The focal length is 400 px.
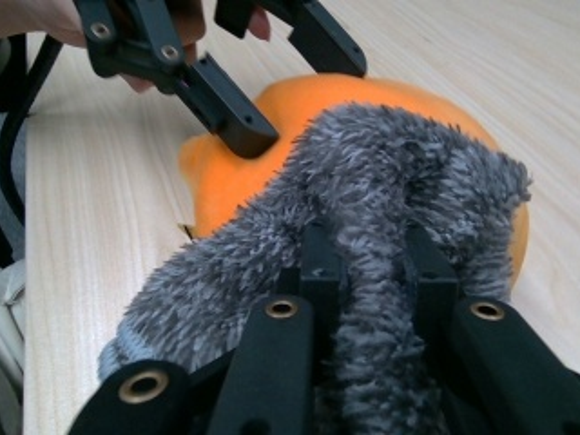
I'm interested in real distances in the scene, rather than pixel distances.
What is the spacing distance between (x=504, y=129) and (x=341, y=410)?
0.27 meters

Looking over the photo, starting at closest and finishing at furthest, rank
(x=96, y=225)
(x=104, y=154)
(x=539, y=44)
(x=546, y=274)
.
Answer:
(x=546, y=274) < (x=96, y=225) < (x=104, y=154) < (x=539, y=44)

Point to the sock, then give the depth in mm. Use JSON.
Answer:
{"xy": [374, 173], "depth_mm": 82}

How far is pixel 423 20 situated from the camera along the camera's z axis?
15.23 inches

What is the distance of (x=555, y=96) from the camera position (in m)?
0.29

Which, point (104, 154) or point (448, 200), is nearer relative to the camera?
point (448, 200)

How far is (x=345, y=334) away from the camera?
0.07 meters

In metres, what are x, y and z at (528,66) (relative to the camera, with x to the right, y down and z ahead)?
(0.207, -0.131, 0.324)

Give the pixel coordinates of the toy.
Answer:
(220, 182)

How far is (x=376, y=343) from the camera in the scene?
0.228 feet

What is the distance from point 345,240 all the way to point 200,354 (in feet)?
0.13

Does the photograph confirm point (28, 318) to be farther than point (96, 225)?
No

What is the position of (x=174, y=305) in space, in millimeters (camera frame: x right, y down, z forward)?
(-25, 19, 88)

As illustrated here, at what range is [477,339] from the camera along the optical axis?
2.34 inches

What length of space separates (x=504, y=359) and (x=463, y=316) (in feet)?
0.04

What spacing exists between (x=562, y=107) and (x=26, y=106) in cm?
39.1

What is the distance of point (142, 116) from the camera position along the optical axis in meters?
0.30

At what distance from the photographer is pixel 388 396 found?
67mm

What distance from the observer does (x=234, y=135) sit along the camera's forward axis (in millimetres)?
138
